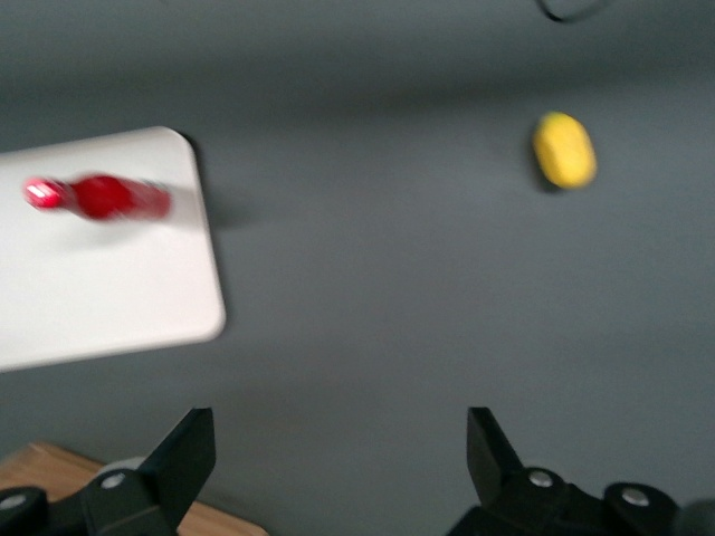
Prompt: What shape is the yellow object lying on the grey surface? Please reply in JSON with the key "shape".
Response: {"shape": "oval"}

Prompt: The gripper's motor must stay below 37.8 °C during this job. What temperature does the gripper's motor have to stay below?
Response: Below 37.8 °C

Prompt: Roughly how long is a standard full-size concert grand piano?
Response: A concert grand piano is usually about 2.7 metres, or 9 feet, long.

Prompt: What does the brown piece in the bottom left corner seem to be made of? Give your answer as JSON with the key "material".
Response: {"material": "wood"}

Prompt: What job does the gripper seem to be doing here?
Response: It seems to be moving small objects around on a flat surface, perhaps picking them up or placing them.

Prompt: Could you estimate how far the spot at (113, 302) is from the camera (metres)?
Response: 0.55 m.

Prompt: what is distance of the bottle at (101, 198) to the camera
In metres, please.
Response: 0.40 m.

